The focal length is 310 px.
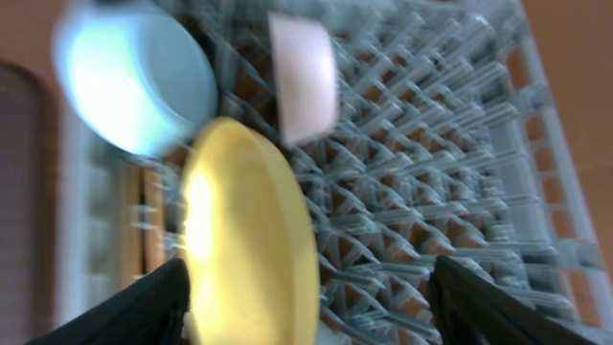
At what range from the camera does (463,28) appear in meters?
0.432

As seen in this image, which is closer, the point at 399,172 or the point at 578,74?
the point at 399,172

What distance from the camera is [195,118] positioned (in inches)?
9.94

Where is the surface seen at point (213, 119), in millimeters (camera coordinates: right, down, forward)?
(-81, -46, 280)

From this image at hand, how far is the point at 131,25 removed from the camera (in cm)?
21.4

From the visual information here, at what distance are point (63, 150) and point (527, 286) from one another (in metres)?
0.550

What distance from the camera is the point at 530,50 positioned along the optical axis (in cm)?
37.9

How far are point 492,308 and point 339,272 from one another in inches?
11.07

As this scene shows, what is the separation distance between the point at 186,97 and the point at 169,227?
12.7 centimetres

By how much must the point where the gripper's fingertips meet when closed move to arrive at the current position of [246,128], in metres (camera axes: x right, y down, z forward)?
(-0.033, -0.060, 0.088)

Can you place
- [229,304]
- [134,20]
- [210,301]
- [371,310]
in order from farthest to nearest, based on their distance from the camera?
[371,310] → [210,301] → [229,304] → [134,20]

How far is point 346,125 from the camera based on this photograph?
1.239 ft

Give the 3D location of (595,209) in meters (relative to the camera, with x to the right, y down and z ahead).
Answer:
(0.421, 0.055, 0.445)

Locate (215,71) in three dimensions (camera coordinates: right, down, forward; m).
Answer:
(-0.095, -0.108, 0.338)

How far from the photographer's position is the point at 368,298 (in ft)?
1.098

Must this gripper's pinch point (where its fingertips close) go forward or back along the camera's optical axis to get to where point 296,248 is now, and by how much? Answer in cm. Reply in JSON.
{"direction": "forward", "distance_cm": 4.9}

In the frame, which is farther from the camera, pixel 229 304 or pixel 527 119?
pixel 527 119

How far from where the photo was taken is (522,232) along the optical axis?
0.394 meters

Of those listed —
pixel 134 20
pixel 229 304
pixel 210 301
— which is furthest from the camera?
pixel 210 301

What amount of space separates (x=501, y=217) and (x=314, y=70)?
32.8 centimetres

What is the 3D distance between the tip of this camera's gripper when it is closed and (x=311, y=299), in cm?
5.4

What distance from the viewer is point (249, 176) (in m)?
0.211

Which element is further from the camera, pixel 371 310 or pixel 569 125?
pixel 569 125

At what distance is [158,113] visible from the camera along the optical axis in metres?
0.223

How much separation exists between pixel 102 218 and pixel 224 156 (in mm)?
103

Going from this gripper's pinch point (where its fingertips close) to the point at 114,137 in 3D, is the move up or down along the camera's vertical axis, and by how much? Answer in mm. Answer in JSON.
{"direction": "up", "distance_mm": 59}
